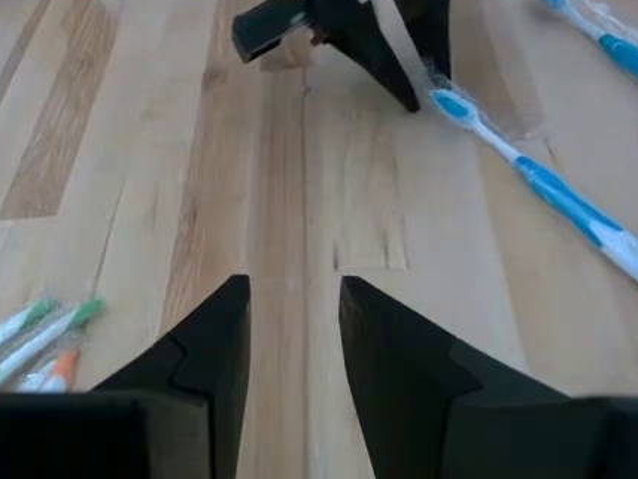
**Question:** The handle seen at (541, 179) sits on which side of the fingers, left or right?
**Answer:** Right

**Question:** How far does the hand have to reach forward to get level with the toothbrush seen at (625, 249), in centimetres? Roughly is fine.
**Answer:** About 10 centimeters

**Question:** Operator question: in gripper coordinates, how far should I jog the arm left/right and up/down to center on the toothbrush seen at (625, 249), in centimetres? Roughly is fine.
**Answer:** Right: 16 centimeters; down: 4 centimeters

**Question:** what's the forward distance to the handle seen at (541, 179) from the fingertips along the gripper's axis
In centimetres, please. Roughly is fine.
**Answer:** About 15 centimeters

